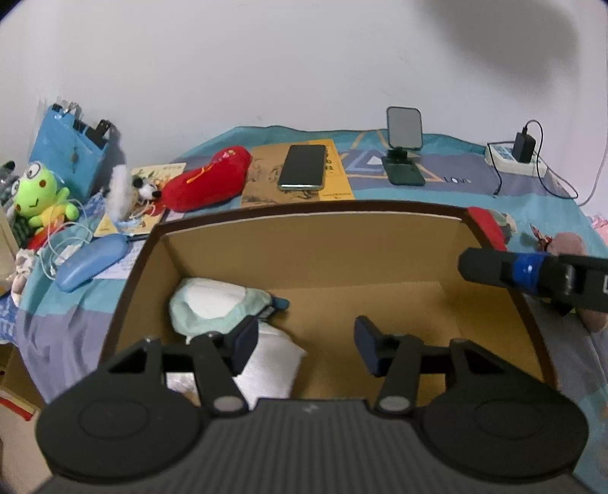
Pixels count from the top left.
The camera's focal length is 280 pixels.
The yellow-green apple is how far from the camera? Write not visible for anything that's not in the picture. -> not visible
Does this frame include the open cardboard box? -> yes
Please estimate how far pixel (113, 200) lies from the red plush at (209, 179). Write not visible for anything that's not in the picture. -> The distance separating pixel (113, 200) and the red plush at (209, 179) is roughly 178mm.
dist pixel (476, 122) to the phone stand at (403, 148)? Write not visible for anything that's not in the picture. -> The distance of pixel (476, 122) from the phone stand at (403, 148) is about 266mm.
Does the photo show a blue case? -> yes
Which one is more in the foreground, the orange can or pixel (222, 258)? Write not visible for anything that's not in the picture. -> not visible
